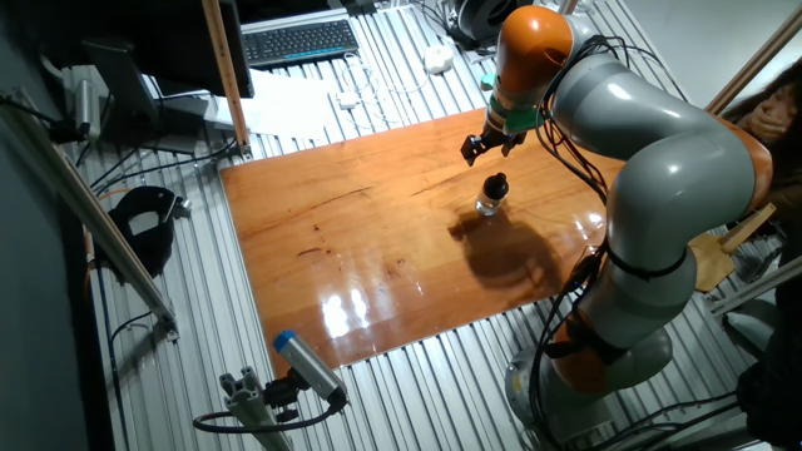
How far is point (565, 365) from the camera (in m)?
0.96
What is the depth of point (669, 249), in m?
0.74
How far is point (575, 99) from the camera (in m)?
0.85
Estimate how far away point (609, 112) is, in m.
0.82
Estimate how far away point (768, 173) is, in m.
0.72
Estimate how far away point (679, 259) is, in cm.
77.3
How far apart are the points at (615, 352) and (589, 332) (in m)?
0.05
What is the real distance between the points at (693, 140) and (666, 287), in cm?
21.0
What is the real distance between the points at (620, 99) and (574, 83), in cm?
7.9
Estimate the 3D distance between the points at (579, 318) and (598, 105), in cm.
34.7
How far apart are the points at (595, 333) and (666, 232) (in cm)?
25.6
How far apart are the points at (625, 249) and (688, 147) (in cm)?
15.5
